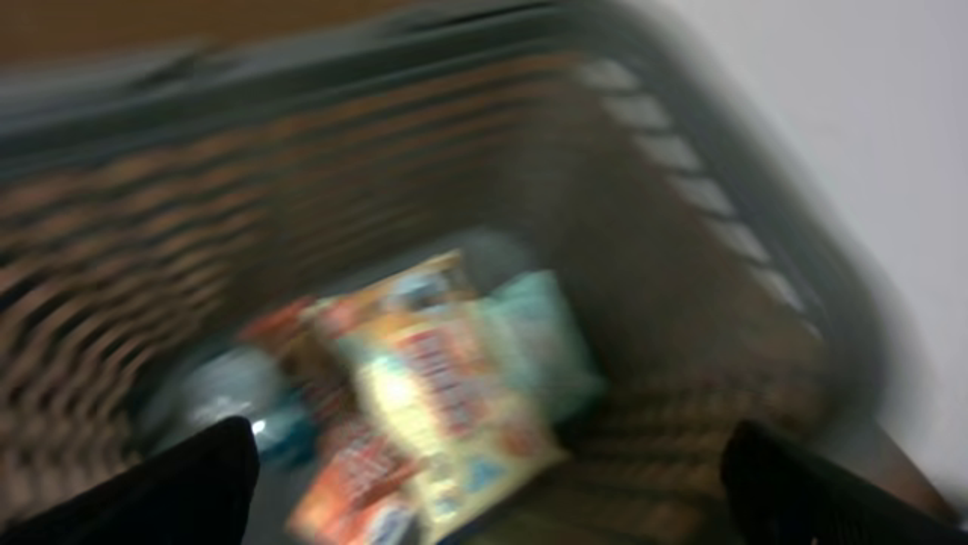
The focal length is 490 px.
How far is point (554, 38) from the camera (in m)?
0.287
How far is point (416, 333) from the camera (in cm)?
39.4
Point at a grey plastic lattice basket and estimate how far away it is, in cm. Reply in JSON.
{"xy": [217, 186], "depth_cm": 25.7}
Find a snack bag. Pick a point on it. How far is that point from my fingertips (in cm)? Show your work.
Where the fingertips would meet: pixel (482, 447), depth ≈ 9.5 cm
Snack bag: pixel (462, 423), depth ≈ 37.8 cm
Forward = object depth − fingertip depth = 37.8 − 9.5 = 28.3 cm
Right of the fingertips ≈ -1.8 cm
Down from the fingertips ≈ 8.1 cm
Distance = √(forward² + right² + down²) = √(28.3² + (-1.8)² + 8.1²) = 29.5 cm
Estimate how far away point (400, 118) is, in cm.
28.6
